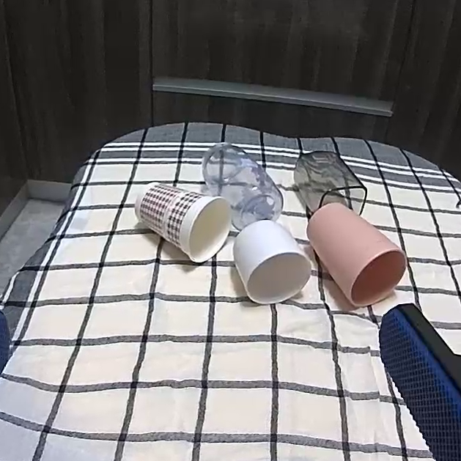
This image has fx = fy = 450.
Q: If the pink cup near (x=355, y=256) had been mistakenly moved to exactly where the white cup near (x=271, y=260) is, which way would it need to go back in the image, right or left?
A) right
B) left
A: A) right
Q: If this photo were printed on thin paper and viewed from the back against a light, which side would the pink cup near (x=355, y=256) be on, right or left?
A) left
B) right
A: A) left
